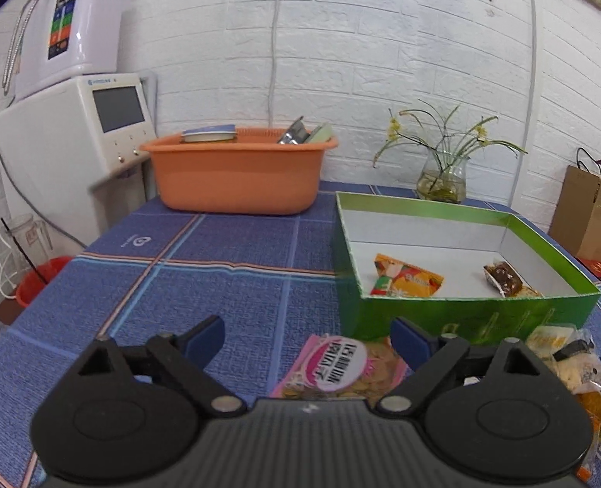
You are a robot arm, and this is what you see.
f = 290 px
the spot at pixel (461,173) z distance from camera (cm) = 50.6
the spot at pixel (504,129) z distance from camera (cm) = 56.4
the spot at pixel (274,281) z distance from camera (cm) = 30.0
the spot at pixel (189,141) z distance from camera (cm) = 45.9
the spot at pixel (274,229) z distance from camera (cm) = 41.5
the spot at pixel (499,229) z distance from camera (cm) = 36.4
